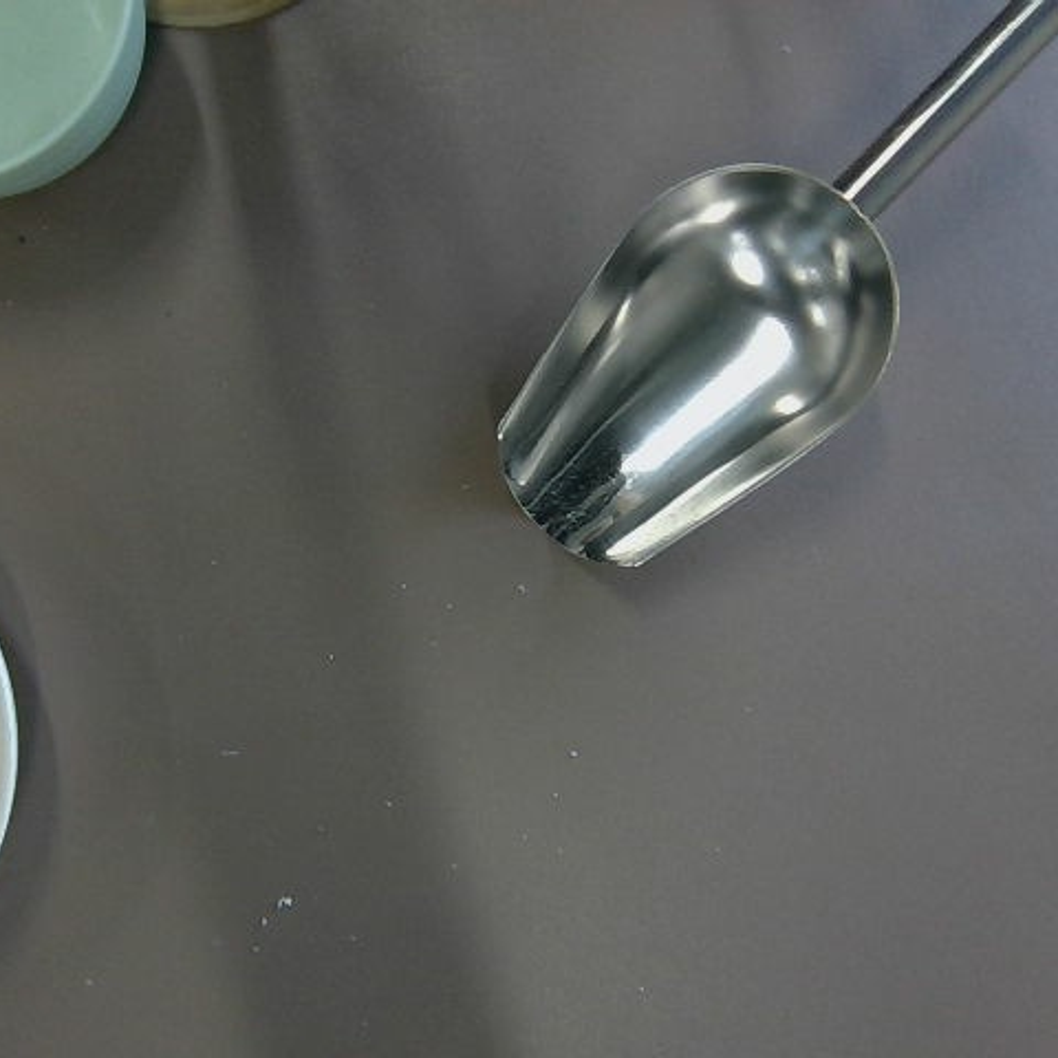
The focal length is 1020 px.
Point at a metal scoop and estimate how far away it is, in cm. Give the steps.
Position in the image: (732, 331)
Edge pixels: (695, 179), (894, 333)
Apparent size = √((894 − 695)² + (333 − 179)²) = 252 px
Actual size ≈ 8.3 cm
Depth = focal length × actual size ÷ apparent size = 1020 × 8.3 ÷ 252 = 33.6 cm
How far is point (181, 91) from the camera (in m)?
0.395
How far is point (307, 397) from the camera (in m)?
0.385
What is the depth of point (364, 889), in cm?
37.3
